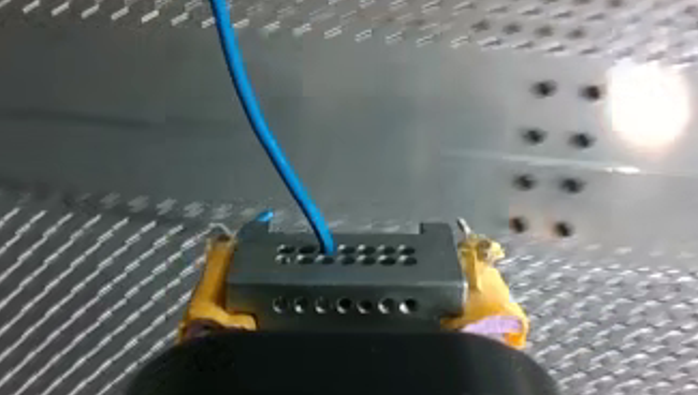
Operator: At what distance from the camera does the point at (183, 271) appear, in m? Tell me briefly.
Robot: Around 0.463 m.
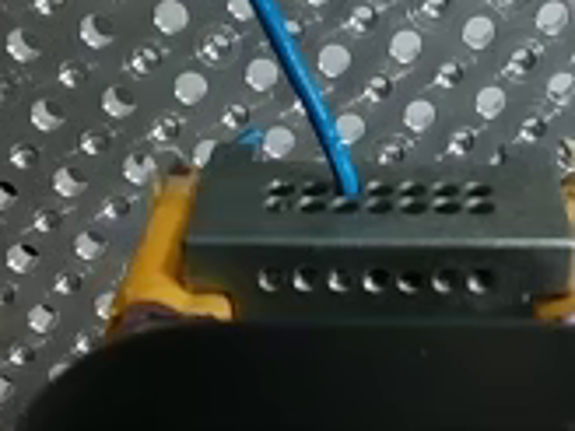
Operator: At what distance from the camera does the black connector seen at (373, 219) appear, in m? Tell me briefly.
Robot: Around 0.120 m.
